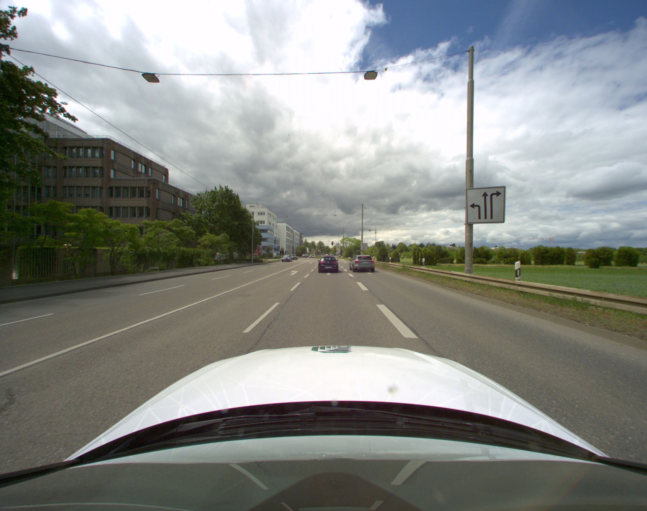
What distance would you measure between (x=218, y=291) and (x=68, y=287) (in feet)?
24.2

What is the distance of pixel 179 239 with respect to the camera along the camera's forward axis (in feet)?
77.1

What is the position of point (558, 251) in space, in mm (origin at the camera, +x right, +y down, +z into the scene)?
(65870, -588, 69236)

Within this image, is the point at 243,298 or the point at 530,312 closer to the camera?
the point at 530,312

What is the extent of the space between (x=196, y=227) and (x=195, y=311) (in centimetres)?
3765

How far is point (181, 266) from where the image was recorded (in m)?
28.0

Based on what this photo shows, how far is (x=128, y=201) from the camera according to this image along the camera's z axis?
3673 centimetres

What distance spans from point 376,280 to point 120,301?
449 inches

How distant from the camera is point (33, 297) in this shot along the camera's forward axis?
8.81 m

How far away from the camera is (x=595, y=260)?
201ft

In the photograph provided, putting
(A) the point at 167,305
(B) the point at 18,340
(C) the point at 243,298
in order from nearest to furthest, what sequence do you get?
(B) the point at 18,340 → (A) the point at 167,305 → (C) the point at 243,298

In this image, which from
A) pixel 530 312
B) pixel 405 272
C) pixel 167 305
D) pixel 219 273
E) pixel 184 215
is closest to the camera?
pixel 530 312

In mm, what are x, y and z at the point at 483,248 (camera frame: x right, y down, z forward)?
(45553, -1540, 71123)

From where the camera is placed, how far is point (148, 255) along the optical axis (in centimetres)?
1985

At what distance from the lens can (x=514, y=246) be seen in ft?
232

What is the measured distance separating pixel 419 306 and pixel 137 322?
23.6 ft

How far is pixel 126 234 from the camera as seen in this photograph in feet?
57.0

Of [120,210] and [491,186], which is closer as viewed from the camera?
[491,186]

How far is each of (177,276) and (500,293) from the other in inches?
742

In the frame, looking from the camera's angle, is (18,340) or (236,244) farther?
(236,244)

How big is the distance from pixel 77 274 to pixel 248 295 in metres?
13.3

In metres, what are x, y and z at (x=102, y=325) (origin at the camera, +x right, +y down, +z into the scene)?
(-5.01, 1.56, 5.38)

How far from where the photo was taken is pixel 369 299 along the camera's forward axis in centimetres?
816
